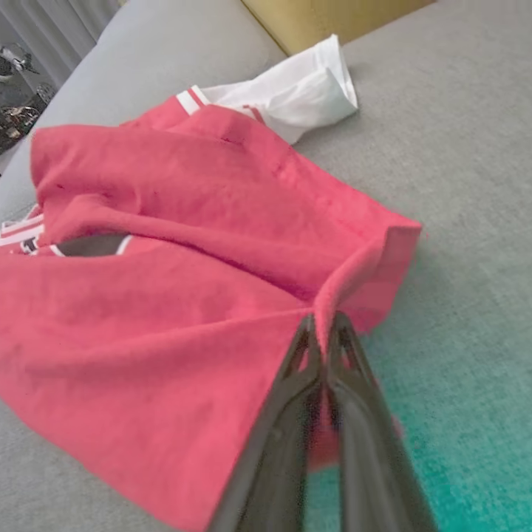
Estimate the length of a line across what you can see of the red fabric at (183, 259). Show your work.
Actual span ≈ 16.4 cm
Edge pixels: (49, 439), (276, 136)
Span in the image = sqrt((276 - 49)^2 + (439 - 136)^2) = 379 px
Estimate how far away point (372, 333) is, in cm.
13.4
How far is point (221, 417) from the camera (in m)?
0.115
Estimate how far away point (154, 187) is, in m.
0.171
